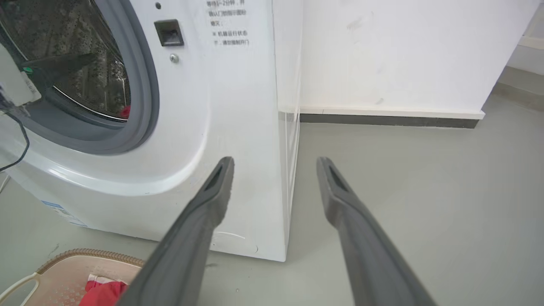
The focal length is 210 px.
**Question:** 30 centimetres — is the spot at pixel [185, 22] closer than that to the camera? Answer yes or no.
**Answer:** yes

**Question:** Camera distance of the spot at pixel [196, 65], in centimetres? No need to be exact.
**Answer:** 20 centimetres

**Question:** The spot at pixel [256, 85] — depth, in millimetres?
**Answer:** 187 millimetres

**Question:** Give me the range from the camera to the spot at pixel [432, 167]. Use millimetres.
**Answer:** 663 millimetres

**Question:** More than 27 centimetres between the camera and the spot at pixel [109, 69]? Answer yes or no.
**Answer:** yes

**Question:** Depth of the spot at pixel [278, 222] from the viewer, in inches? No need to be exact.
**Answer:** 14 inches

